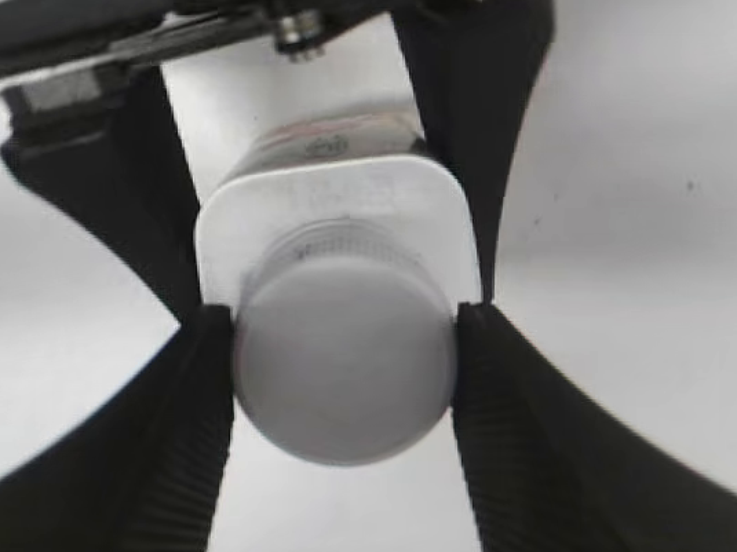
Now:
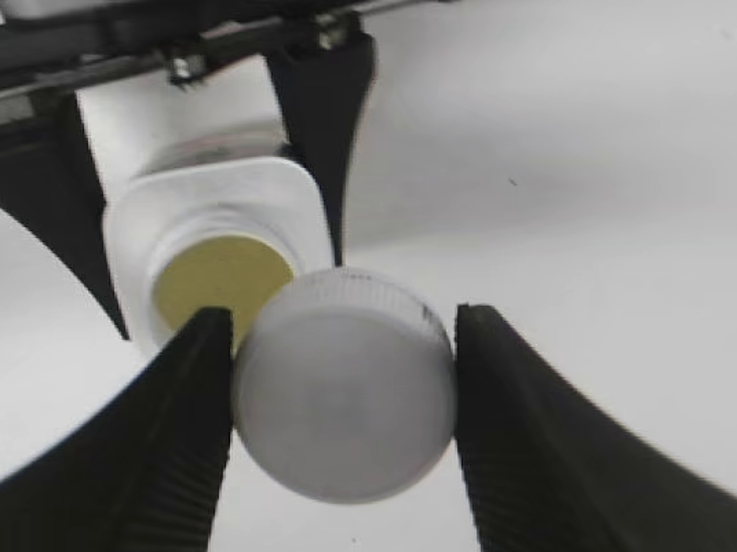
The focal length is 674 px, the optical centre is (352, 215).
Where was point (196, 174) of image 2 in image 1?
[308, 175]
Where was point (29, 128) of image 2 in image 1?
[92, 113]
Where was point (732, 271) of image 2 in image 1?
out of view
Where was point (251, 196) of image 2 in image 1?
[380, 206]
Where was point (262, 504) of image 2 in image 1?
[364, 544]
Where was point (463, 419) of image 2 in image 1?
on the gripper
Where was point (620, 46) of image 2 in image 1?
out of view
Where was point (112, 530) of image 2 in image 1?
on the gripper
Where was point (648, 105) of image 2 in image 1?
out of view
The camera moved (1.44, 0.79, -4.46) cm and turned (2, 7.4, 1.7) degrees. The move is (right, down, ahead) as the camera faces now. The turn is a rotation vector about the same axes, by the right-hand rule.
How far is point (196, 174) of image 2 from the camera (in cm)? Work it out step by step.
In image 1: (308, 175)
Lens distortion: small
With the camera's turn undone = (308, 175) rotated by (-2, -7.4, -1.7) degrees = (219, 201)
Parallax in y = 201 - 174 = 27 px
Pixels from centre = 201 - 215 = -14 px
Depth = (focal length × move down - pixels from centre × move ahead) / parallax = (674 × 0.79 - (-14) × (-4.46)) / 27 = (532.46 - 62.44) / 27 = 470.02 / 27 = 17.4 cm
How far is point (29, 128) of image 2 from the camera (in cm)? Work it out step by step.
In image 1: (92, 113)
Lens distortion: small
With the camera's turn undone = (92, 113) rotated by (-2, -7.4, -1.7) degrees = (-15, 141)
Parallax in x = -15 - 29 = -44 px
Pixels from centre = -15 - 352 = -367 px
Depth = (focal length × move right - pixels from centre × move ahead) / parallax = (674 × 1.44 - (-367) × (-4.46)) / (-44) = (970.56 - 1636.82) / (-44) = -666.26 / (-44) = 15.1 cm
